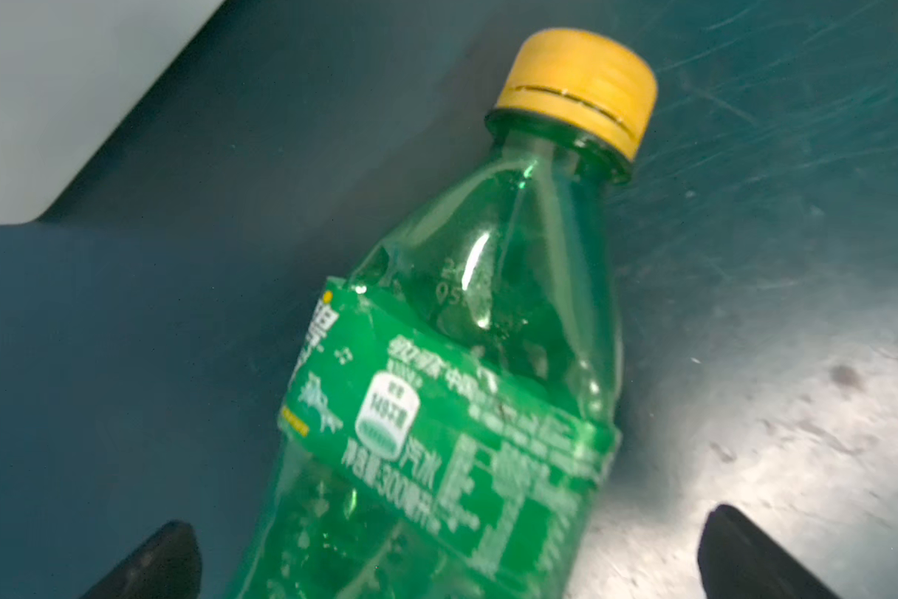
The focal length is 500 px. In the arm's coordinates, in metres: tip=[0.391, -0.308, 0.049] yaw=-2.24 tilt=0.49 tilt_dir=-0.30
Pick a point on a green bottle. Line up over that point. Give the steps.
Green bottle: at (457, 377)
Where the gripper would land: (436, 533)
Error right in the image ≈ 0.004 m
Error up in the image ≈ 0.029 m
Image right, in the arm's axes = (cos(yaw), sin(yaw)) = (cos(-2.24), sin(-2.24)) = (-0.620, -0.784)
Image up, in the arm's axes = (-sin(yaw), cos(yaw)) = (0.784, -0.620)
Move = error right * image right + error up * image up = 0.004 * (-0.620, -0.784) + 0.029 * (0.784, -0.620) = (0.020, -0.021) m
Goal = tip + move = (0.391, -0.308) + (0.020, -0.021) = (0.411, -0.329) m
Length of the move = sqrt(0.020^2 + (-0.021)^2) = 0.029 m
Already lined up (within 0.02 m)? 0.029 >= 0.02, so no
